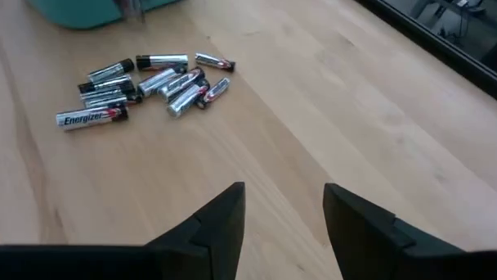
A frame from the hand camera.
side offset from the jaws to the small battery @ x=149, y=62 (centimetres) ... 12 to the left
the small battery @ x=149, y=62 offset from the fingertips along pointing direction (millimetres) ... 174
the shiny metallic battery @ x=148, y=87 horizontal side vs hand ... left
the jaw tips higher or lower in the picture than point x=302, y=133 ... lower
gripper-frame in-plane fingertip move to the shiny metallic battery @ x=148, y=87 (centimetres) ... 11 to the left, 2 up
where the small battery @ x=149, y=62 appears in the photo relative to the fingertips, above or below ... above
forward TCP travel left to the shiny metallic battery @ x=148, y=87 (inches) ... 6
